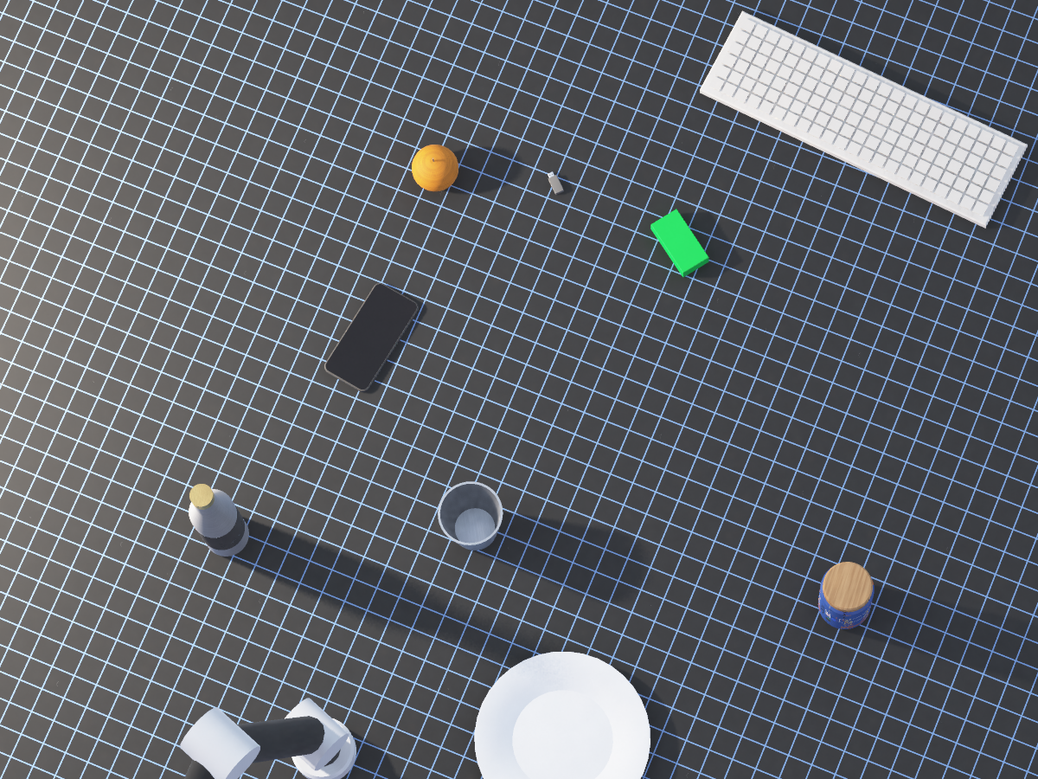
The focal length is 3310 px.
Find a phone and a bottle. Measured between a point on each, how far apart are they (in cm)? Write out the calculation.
Phone: at (371, 337), depth ≈ 447.9 cm
Bottle: at (217, 520), depth ≈ 426.6 cm
Gap in the image plane ≈ 30.6 cm
Depth gap = 447.9 − 426.6 = 21.3 cm
Distance = √(gap in the image plane² + depth gap²) = √(30.6² + 21.3²) = 37.3 cm
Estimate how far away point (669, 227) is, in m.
4.482
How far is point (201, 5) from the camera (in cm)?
462.7
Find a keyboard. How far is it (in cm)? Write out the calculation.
Location: (863, 119)
Edges: (721, 51), (1006, 186)
Size in the image = √((1006 − 721)² + (186 − 51)²) = 315 px
Physical size ≈ 43.2 cm
Depth = focal length × physical size / size in the image = 3310 × 43.2 / 315 = 453.9 cm
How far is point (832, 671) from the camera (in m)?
4.334
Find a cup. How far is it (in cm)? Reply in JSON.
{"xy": [470, 515], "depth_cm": 441.2}
